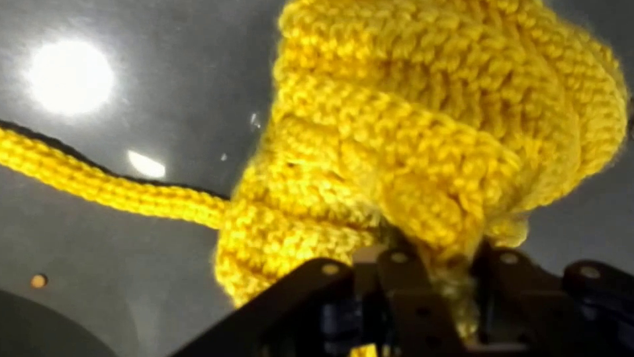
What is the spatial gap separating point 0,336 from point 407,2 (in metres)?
0.223

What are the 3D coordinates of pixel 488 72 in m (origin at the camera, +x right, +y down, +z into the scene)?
(0.046, -0.029, 0.130)

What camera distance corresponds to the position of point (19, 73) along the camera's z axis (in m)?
0.199

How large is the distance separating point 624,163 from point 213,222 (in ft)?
0.642

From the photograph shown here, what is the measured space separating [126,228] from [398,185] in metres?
0.137

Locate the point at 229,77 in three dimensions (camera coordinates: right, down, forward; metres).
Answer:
(-0.036, -0.042, 0.205)

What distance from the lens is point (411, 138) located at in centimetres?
13.1

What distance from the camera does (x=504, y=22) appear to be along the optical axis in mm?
138

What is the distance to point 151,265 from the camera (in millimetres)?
221

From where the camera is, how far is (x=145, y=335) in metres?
0.228

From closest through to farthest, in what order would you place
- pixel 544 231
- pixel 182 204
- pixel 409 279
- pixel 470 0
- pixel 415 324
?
pixel 415 324 → pixel 409 279 → pixel 470 0 → pixel 182 204 → pixel 544 231

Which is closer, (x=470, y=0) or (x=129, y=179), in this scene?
(x=470, y=0)

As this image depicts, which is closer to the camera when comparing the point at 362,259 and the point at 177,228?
the point at 362,259

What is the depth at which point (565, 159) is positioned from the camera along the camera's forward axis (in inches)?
5.46

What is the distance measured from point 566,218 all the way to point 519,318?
0.154 metres

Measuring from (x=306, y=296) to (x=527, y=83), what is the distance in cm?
8.2

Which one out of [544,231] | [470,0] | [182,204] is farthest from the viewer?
[544,231]

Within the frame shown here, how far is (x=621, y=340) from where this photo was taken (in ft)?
0.353

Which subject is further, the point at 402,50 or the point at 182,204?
the point at 182,204

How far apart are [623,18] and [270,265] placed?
0.189 metres

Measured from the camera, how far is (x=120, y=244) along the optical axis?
0.218 m

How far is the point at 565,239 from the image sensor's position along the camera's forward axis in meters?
0.235

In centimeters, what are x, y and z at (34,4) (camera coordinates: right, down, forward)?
(-10.8, -6.6, 19.4)
